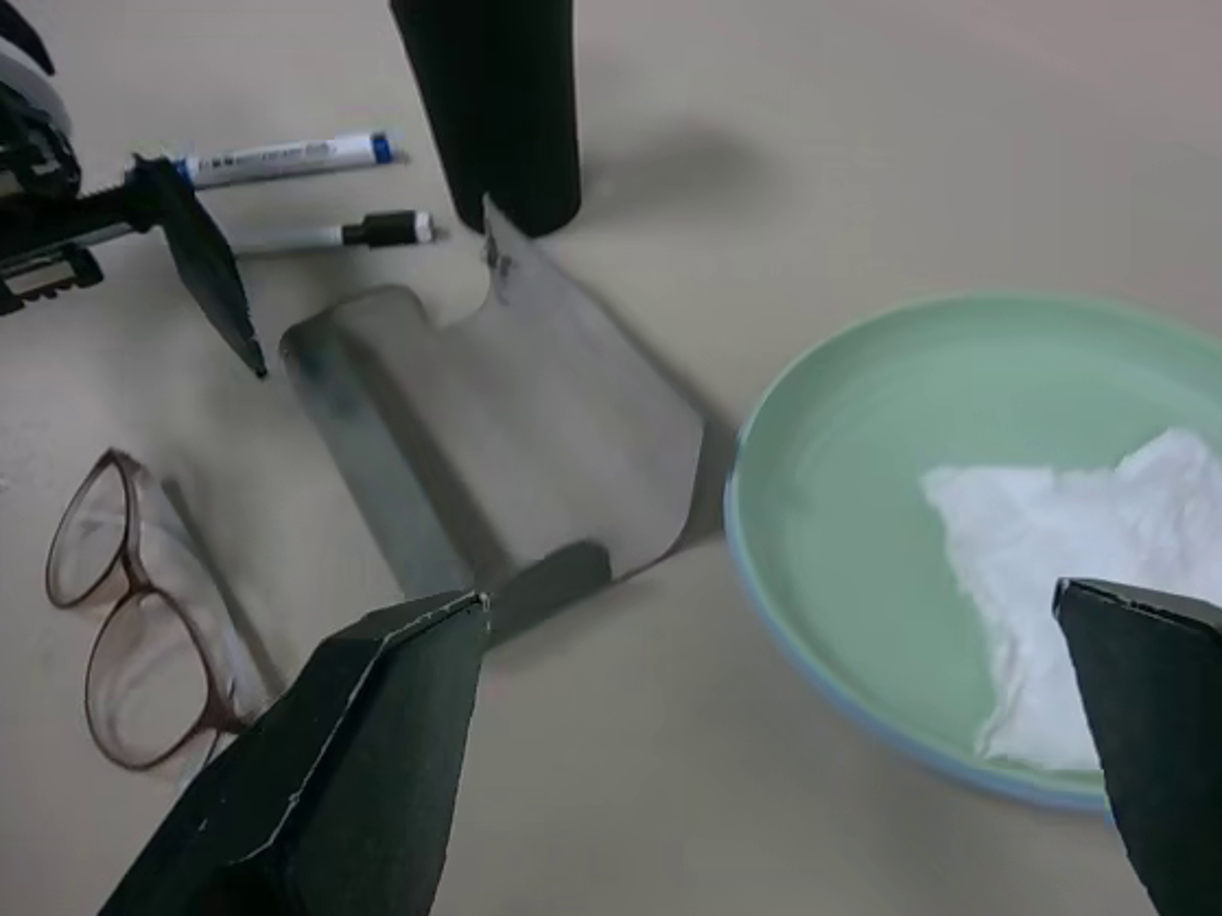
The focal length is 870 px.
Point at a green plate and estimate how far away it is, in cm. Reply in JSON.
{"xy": [1006, 381], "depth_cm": 31.1}
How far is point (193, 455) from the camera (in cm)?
31.7
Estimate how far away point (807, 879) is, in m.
0.221
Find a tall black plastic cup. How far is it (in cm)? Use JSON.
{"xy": [525, 136], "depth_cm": 36.4}
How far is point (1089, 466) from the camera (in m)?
0.289
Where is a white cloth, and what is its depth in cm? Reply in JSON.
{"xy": [1161, 523], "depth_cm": 26.1}
